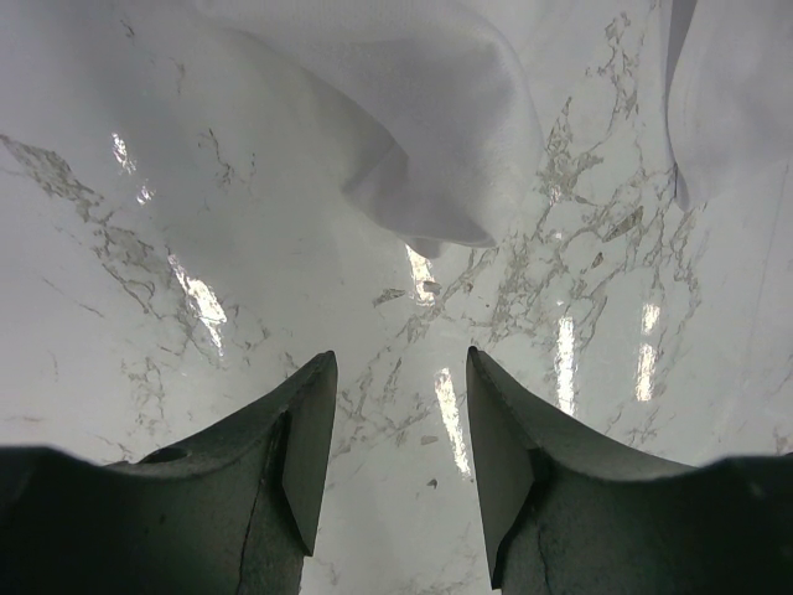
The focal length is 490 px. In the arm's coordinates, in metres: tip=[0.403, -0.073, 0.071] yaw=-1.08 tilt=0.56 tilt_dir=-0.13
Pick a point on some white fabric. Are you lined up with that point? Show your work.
White fabric: at (731, 93)
Spot straight below the gripper: (349, 287)
Offset right in the image ≈ 0.191 m
Offset up in the image ≈ 0.071 m
Image right, in the arm's axes = (cos(yaw), sin(yaw)) = (cos(-1.08), sin(-1.08)) = (0.471, -0.882)
Image up, in the arm's axes = (-sin(yaw), cos(yaw)) = (0.882, 0.471)
Move = offset right × image right + offset up × image up = 0.191 × (0.471, -0.882) + 0.071 × (0.882, 0.471) = (0.153, -0.135) m
Goal = tip + move = (0.403, -0.073) + (0.153, -0.135) = (0.556, -0.208) m
Length of the move = √(0.153² + (-0.135)²) = 0.204 m
Lined up (within 0.02 m)? 0.204 ≥ 0.02, so no
